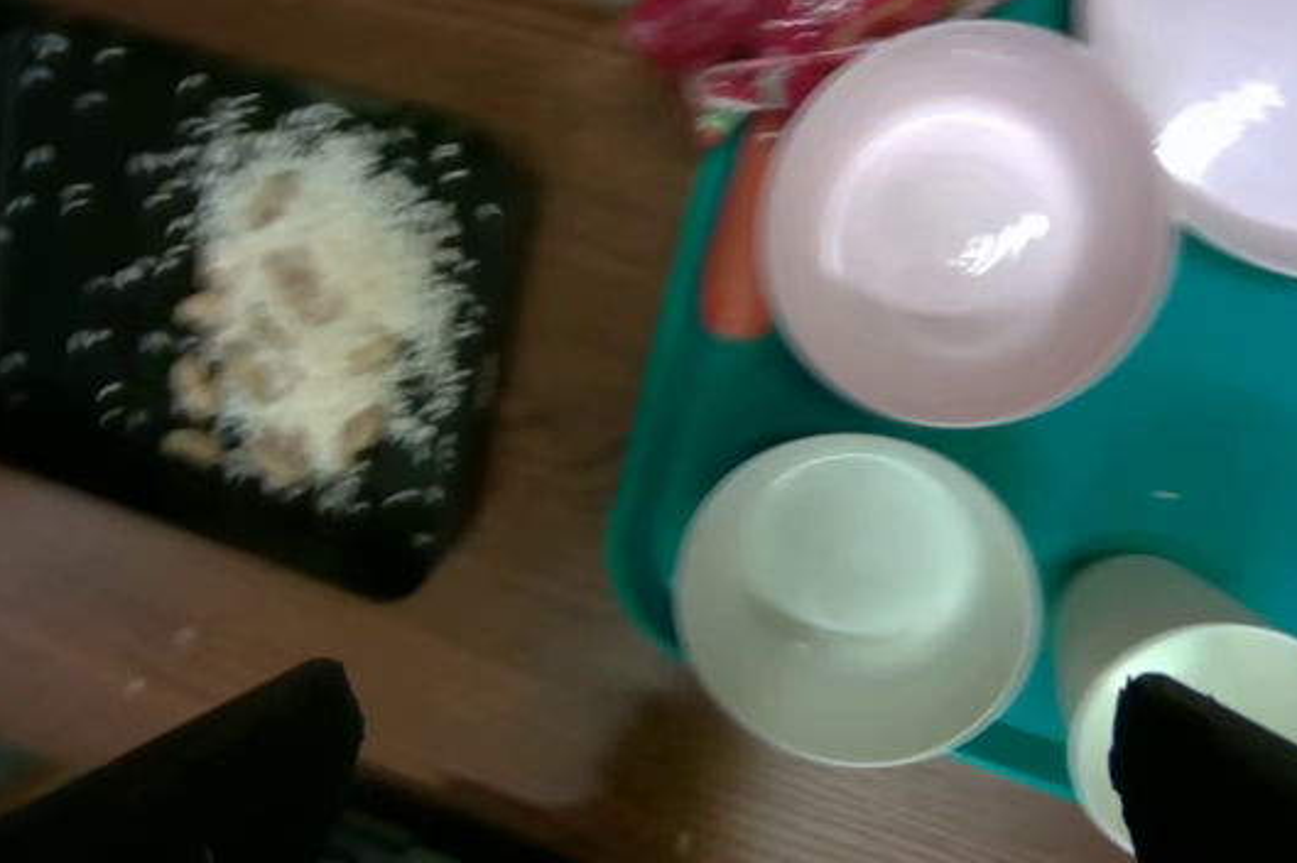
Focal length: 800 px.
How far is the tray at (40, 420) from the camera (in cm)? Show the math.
Actual size: about 19.6 cm
Edges: (166, 517), (284, 79)
Size in the image = sqrt((284 - 166)^2 + (517 - 79)^2) = 454 px
Distance = focal length * actual size / size in the image = 800 * 19.6 / 454 = 34.5 cm
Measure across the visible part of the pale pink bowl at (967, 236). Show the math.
Actual size: about 11.7 cm
Edges: (760, 238), (1169, 209)
Size in the image = sqrt((1169 - 760)^2 + (238 - 209)^2) = 410 px
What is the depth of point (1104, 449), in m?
0.29
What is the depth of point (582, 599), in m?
0.34
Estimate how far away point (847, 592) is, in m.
0.31
